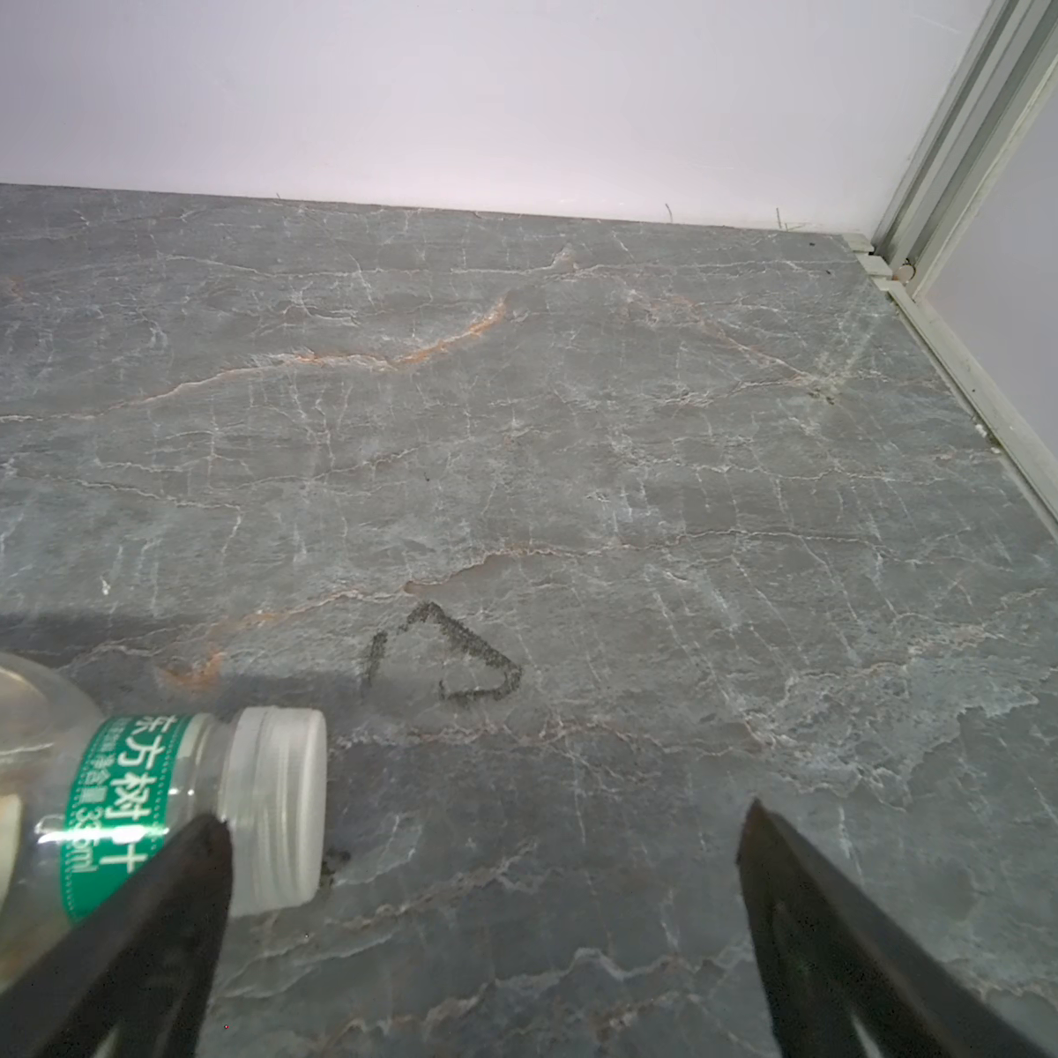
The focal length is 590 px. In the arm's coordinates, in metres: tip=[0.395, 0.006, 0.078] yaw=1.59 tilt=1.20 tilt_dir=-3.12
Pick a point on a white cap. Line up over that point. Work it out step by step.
White cap: pixel (279, 747)
Where the gripper would land: (475, 930)
Offset right in the image ≈ -0.044 m
Offset up in the image ≈ 0.026 m
Image right, in the arm's axes = (cos(yaw), sin(yaw)) = (cos(1.59), sin(1.59)) = (-0.019, 1.000)
Image up, in the arm's axes = (-sin(yaw), cos(yaw)) = (-1.000, -0.019)
Move = offset right · image right + offset up · image up = -0.044 · (-0.019, 1.000) + 0.026 · (-1.000, -0.019) = (-0.025, -0.044) m
Target = tip + move = (0.395, 0.006) + (-0.025, -0.044) = (0.370, -0.038) m
Distance to move = √((-0.025)² + (-0.044)²) = 0.051 m
Lined up before the move (within 0.02 m)? 0.051 ≥ 0.02, so no
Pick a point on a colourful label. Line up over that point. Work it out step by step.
Colourful label: pixel (120, 791)
Where the gripper would land: (475, 930)
Offset right in the image ≈ -0.072 m
Offset up in the image ≈ 0.015 m
Image right, in the arm's axes = (cos(yaw), sin(yaw)) = (cos(1.59), sin(1.59)) = (-0.019, 1.000)
Image up, in the arm's axes = (-sin(yaw), cos(yaw)) = (-1.000, -0.019)
Move = offset right · image right + offset up · image up = -0.072 · (-0.019, 1.000) + 0.015 · (-1.000, -0.019) = (-0.014, -0.072) m
Target = tip + move = (0.395, 0.006) + (-0.014, -0.072) = (0.381, -0.066) m
Distance to move = √((-0.014)² + (-0.072)²) = 0.073 m
Lined up before the move (within 0.02 m)? 0.073 ≥ 0.02, so no
